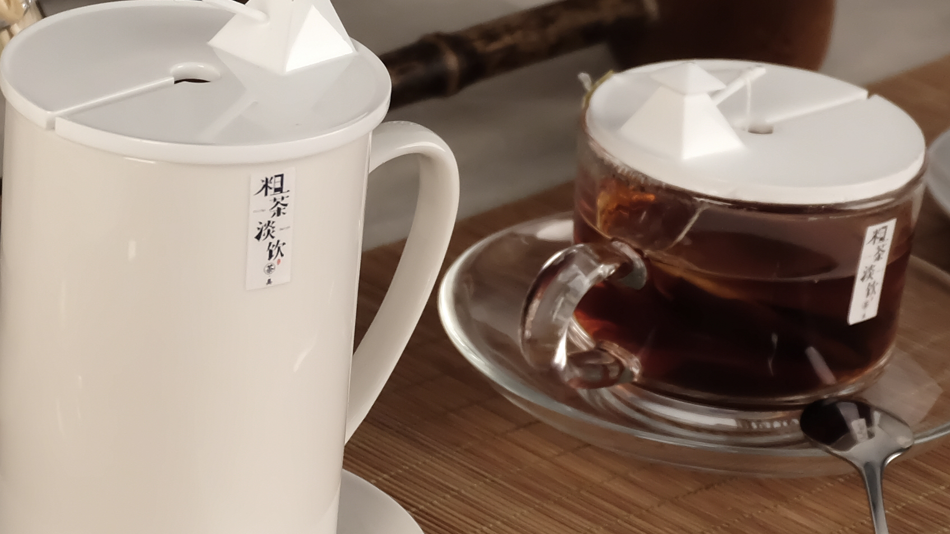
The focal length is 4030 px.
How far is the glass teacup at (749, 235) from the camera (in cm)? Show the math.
Opposite edges: (528, 293), (906, 293)
True span ≈ 9.2 cm
Span in the image = 906 − 528 = 378 px
Distance from the camera = focal length × true span / span in the image = 4030 × 9.2 / 378 = 98.1 cm
